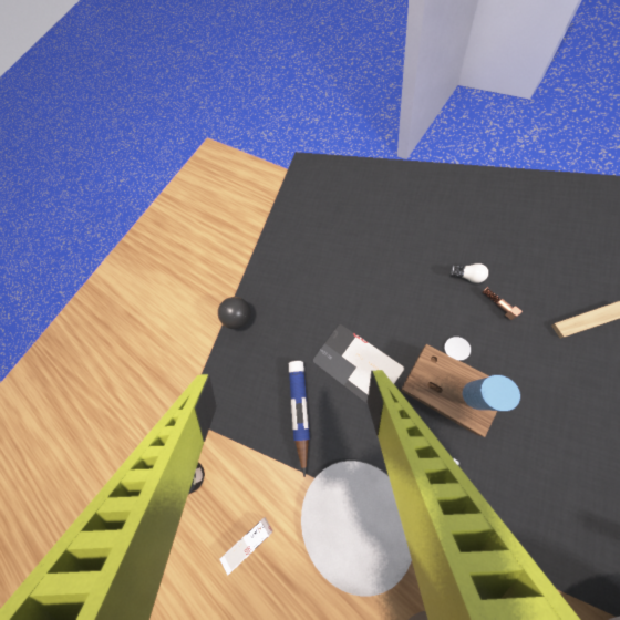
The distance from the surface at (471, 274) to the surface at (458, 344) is 0.076 meters.
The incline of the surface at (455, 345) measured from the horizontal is 0°.
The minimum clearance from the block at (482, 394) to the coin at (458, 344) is 0.005 meters.
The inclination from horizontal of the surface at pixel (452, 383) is 0°.
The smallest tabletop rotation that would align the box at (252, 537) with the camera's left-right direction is 40°.
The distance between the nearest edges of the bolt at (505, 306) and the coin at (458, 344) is 0.046 meters.
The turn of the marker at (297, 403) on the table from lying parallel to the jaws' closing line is 86°.
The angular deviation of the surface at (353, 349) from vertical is 90°.
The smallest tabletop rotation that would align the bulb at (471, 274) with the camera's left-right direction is 16°.
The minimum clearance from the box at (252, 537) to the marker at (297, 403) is 0.058 meters.
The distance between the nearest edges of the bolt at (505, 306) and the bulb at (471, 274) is 0.008 meters.
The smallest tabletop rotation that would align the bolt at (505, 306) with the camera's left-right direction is 52°.
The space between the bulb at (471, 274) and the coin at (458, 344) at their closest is 0.062 meters.
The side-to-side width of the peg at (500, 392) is 0.025 meters.
